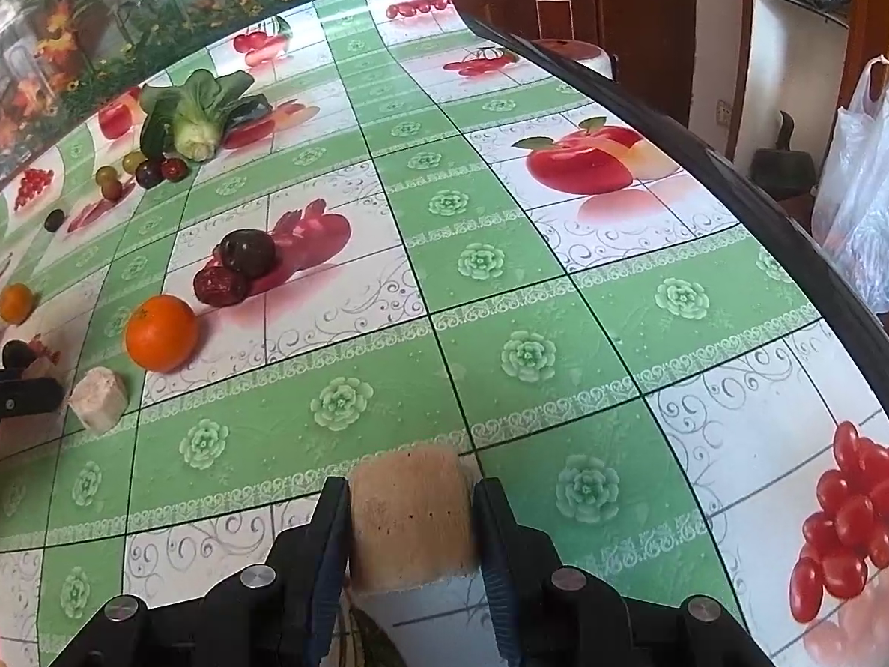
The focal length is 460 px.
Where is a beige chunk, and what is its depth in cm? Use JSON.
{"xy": [413, 532], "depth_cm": 9.7}
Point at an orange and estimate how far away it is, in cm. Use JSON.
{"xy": [163, 326], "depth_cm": 17.5}
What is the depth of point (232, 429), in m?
0.164
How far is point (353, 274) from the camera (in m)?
0.199
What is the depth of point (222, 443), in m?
0.162
